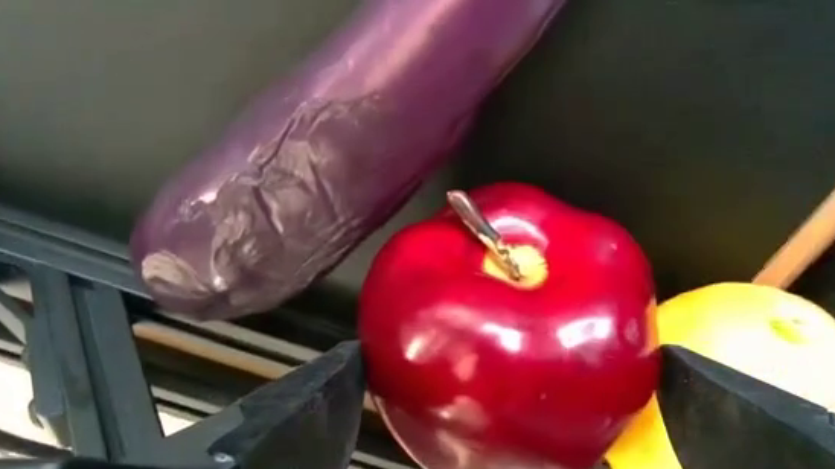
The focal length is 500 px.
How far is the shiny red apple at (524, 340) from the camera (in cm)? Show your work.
Actual size ≈ 5.8 cm
Edges: (361, 340), (655, 340)
Size in pixels = 655 - 361 = 294 px
Distance from the camera = focal length × actual size / size in pixels = 500 × 5.8 / 294 = 9.9 cm
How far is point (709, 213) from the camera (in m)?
0.129
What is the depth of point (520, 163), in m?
0.128
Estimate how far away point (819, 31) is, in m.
0.101
